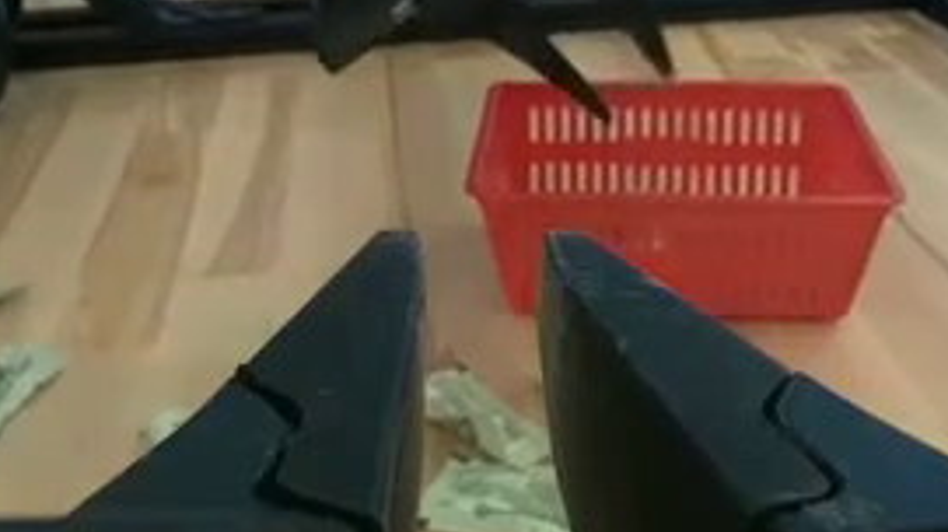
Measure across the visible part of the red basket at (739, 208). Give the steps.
Physical size ~ 14.4 cm
Opposite edges: (477, 201), (900, 201)
Size in the image = 900 - 477 = 423 px
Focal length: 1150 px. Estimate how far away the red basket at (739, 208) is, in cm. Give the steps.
Depth = focal length * physical size / size in the image = 1150 * 14.4 / 423 = 39.1 cm
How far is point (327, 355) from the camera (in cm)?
7.9
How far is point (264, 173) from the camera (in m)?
0.573
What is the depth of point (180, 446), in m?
0.066
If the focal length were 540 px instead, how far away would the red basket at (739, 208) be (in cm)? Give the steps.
Depth = focal length * physical size / size in the image = 540 * 14.4 / 423 = 18.4 cm
